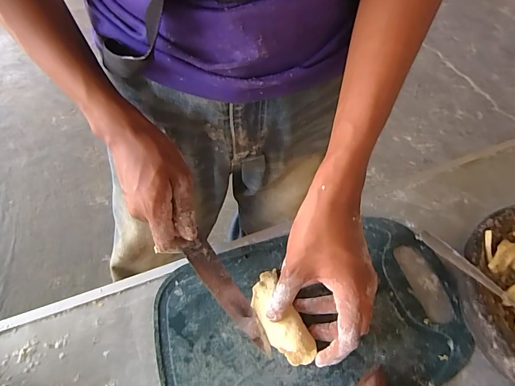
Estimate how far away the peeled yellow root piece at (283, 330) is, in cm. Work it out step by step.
Opposite edges: (259, 275), (309, 364)
Real size ≈ 9.8 cm
Apparent size = √((309 - 259)² + (364 - 275)²) = 102 px
Focal length ≈ 360 px
Depth = focal length · real size / apparent size = 360 · 9.8 / 102 = 34.6 cm
